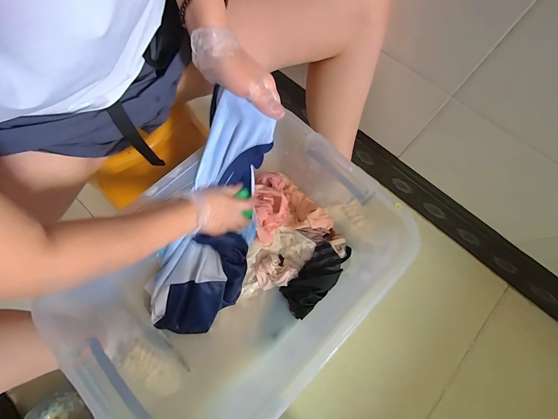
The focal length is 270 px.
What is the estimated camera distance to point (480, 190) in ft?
1.709

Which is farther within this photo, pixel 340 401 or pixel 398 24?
pixel 340 401

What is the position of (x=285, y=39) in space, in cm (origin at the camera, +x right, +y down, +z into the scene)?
(0.8, -23.7, 37.1)

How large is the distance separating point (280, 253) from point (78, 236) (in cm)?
39.0

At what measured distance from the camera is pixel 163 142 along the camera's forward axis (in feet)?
1.617

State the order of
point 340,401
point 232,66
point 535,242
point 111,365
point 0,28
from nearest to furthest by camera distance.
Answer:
point 0,28, point 232,66, point 111,365, point 535,242, point 340,401

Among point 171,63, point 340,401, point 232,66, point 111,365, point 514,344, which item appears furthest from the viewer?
point 514,344

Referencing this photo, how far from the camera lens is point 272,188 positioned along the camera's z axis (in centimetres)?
56.3

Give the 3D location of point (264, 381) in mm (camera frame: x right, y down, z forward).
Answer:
(-30, 338, 524)

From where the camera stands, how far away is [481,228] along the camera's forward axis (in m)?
0.583

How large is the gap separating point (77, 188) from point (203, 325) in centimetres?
33.7

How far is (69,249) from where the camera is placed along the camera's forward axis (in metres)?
0.255

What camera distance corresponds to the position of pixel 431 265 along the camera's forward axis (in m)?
0.686

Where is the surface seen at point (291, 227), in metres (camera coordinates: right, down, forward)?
(0.026, 0.041, 0.587)

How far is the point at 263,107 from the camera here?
0.329m

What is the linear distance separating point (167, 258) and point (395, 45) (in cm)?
56.1

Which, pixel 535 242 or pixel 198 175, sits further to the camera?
pixel 535 242

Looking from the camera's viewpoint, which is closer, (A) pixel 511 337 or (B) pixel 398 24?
(B) pixel 398 24

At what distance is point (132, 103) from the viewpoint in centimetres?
34.8

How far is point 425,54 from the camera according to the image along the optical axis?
420 mm

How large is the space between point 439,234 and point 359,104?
17.19 inches

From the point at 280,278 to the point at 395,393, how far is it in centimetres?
36.3

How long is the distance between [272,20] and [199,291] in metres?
0.470
